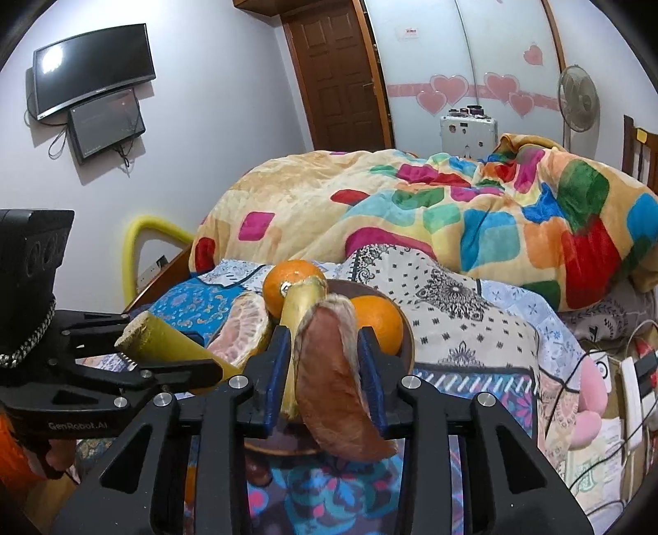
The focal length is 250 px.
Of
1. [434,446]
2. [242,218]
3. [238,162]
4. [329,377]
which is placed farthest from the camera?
[238,162]

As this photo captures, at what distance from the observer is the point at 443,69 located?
1.19 meters

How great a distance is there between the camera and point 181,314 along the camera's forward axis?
321 millimetres

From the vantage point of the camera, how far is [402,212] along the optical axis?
477mm

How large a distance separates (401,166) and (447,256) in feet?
1.75

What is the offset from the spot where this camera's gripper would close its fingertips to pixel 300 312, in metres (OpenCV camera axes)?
(-0.016, -0.008, 0.053)

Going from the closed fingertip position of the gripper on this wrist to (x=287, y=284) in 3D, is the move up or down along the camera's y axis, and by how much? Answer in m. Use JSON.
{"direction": "up", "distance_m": 0.026}

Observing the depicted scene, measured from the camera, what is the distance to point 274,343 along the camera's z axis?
4.01 inches

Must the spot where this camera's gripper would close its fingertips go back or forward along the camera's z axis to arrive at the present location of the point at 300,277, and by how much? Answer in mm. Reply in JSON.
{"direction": "forward", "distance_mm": 102}

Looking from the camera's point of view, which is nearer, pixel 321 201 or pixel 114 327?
pixel 114 327

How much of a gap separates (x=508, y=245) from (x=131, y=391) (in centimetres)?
49.4

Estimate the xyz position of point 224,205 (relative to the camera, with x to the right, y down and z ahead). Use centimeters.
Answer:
(-28.6, -19.9, 69.6)

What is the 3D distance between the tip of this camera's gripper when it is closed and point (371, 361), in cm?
4.4

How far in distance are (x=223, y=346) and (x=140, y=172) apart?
4.289ft

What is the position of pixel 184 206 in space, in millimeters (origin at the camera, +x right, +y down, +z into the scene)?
(-807, -390, 1312)

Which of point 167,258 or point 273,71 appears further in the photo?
point 273,71

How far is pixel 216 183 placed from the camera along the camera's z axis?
1529 mm

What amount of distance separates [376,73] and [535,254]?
1.75 m

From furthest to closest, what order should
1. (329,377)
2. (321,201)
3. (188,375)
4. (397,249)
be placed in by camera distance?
(321,201)
(397,249)
(188,375)
(329,377)

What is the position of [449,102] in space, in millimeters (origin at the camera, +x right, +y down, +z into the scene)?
(903, -1200, 1327)

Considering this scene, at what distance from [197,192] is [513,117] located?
7.232 feet

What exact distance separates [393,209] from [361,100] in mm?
2188

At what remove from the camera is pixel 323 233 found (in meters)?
0.50

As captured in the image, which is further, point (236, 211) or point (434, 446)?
point (236, 211)

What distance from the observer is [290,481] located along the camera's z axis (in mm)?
129

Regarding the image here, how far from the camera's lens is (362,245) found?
1.270 ft

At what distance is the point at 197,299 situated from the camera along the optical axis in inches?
13.26
